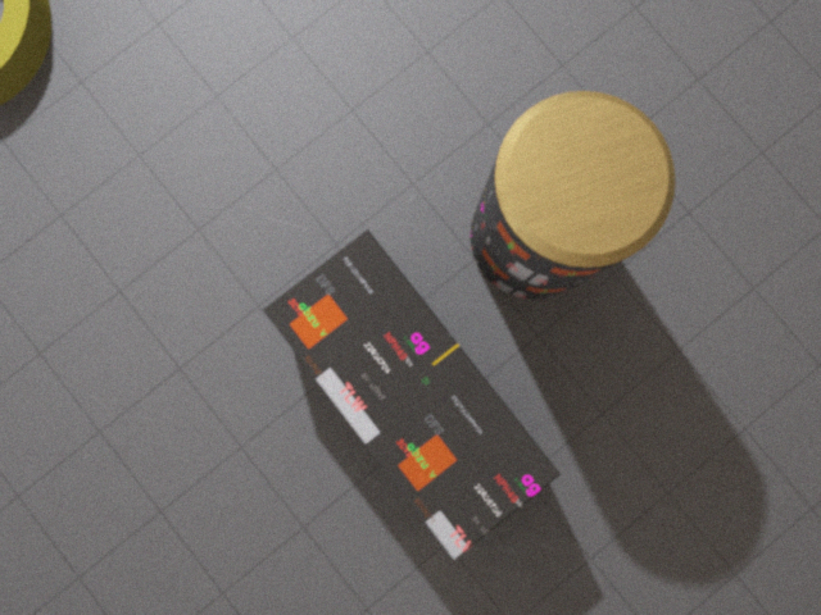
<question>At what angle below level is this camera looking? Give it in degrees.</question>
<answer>85 degrees.</answer>
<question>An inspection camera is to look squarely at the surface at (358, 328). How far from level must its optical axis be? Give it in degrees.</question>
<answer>90 degrees.</answer>
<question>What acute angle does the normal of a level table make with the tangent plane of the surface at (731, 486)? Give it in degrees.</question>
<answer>90 degrees.</answer>
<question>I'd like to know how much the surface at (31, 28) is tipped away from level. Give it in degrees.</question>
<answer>89 degrees.</answer>
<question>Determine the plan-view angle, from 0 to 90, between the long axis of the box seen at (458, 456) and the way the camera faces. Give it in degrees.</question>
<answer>38 degrees.</answer>
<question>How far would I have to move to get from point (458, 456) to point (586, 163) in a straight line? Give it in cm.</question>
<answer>13.6 cm.</answer>
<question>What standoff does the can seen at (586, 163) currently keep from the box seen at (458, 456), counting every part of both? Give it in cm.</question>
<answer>3.6 cm.</answer>
